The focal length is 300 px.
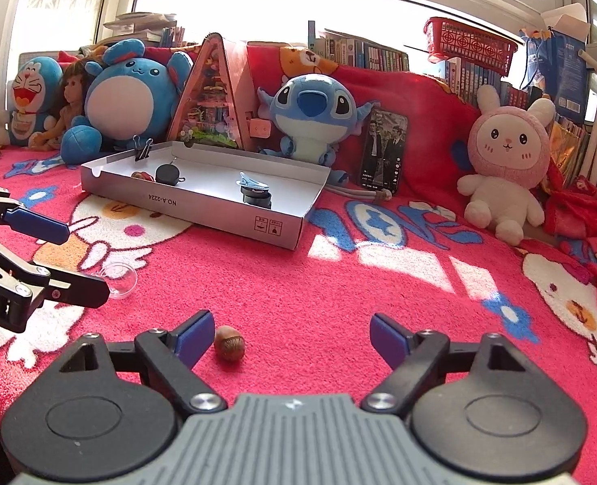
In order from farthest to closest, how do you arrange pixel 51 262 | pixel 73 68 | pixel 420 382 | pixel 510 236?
pixel 73 68 → pixel 510 236 → pixel 51 262 → pixel 420 382

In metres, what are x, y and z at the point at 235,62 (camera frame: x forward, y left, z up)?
(0.467, 0.113, 0.326)

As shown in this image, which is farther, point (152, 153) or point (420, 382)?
point (152, 153)

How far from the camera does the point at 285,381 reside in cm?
15.7

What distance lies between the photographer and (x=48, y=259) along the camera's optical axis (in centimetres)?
19.7

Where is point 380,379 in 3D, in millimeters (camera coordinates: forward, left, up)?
(164, -49, -83)

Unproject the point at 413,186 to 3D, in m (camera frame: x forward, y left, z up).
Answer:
(0.538, -0.219, 0.107)

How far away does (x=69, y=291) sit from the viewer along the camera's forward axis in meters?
0.124

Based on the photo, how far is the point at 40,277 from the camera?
0.101 metres

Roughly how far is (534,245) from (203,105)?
2.087 feet

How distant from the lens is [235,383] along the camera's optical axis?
0.150m

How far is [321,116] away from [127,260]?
36.1 cm

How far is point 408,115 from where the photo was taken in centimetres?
52.0

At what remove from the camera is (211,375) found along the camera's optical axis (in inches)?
5.98

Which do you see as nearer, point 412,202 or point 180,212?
point 180,212

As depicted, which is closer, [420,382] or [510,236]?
[420,382]

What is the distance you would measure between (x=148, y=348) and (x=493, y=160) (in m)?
0.553

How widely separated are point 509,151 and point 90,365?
571mm

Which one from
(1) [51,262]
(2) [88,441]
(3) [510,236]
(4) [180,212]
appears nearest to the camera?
(2) [88,441]

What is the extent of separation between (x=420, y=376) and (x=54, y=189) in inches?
18.09

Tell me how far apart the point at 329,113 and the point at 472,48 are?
38.3 centimetres

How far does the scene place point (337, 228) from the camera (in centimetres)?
35.2

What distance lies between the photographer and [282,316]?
0.680 ft
